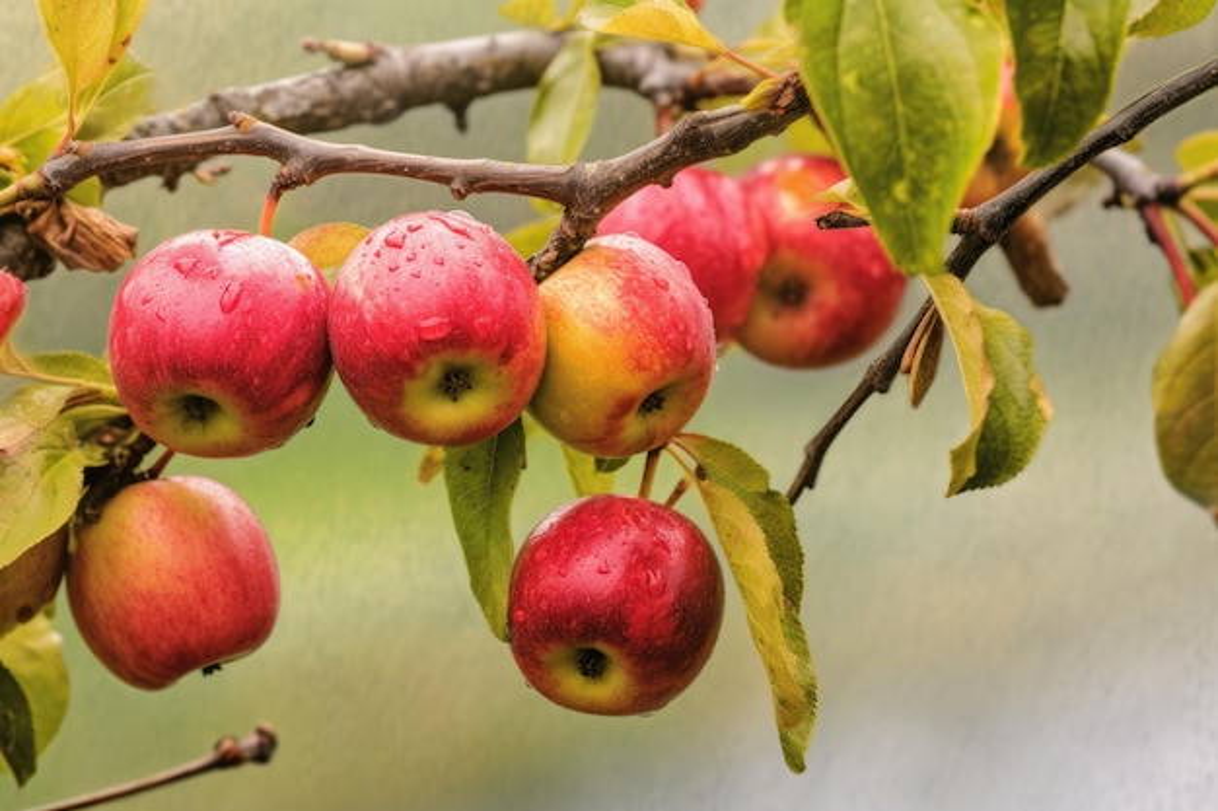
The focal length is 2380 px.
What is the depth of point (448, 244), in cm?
68.2
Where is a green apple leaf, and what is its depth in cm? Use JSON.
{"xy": [763, 578], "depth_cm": 70.4}
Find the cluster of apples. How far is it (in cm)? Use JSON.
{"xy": [469, 384], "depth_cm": 68.8}
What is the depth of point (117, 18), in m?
0.736
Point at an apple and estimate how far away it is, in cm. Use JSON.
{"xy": [436, 329], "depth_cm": 67.4}
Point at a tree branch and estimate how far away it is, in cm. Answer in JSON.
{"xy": [450, 174], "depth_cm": 69.3}
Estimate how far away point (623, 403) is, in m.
0.702
